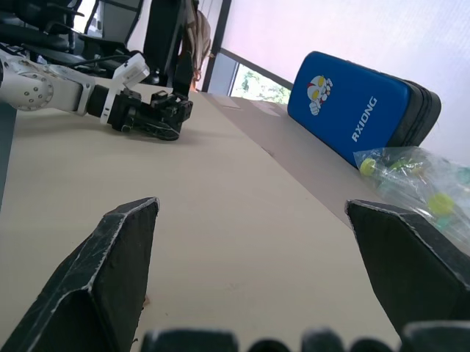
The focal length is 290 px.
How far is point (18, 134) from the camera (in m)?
0.360
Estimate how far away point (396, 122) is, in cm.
54.7
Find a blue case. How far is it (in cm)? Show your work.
Pixel: (358, 108)
Edge pixels: (346, 160), (375, 71)
Size in pixels = sqrt((375 - 346)^2 + (160 - 71)^2) = 94 px
Actual size ≈ 19.5 cm
Distance = focal length * actual size / size in pixels = 290 * 19.5 / 94 = 60.2 cm
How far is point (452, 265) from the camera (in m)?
0.060
